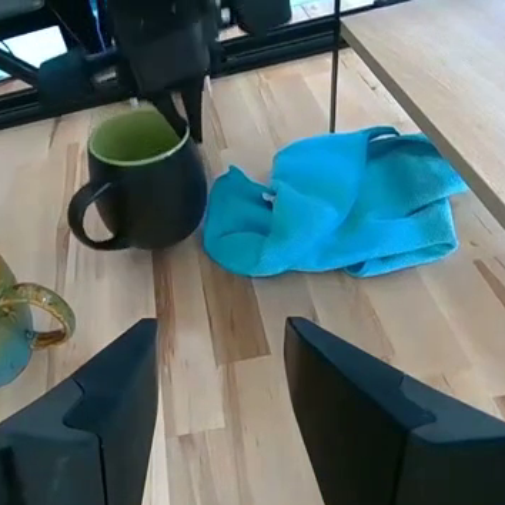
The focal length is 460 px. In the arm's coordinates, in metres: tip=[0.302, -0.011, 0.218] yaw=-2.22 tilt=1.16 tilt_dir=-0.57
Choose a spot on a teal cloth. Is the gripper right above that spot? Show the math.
Teal cloth: at (338, 206)
Spot straight below the gripper: below the image
Gap right in the image ≈ 0.092 m
Gap up in the image ≈ 0.266 m
Image right, in the arm's axes = (cos(yaw), sin(yaw)) = (cos(-2.22), sin(-2.22)) = (-0.605, -0.797)
Image up, in the arm's axes = (-sin(yaw), cos(yaw)) = (0.797, -0.605)
Move = gap right * image right + gap up * image up = 0.092 * (-0.605, -0.797) + 0.266 * (0.797, -0.605) = (0.156, -0.234) m
Goal = tip + move = (0.302, -0.011) + (0.156, -0.234) = (0.458, -0.245) m
Length of the move = sqrt(0.156^2 + (-0.234)^2) = 0.281 m
Lined up (within 0.02 m)? 0.281 >= 0.02, so no
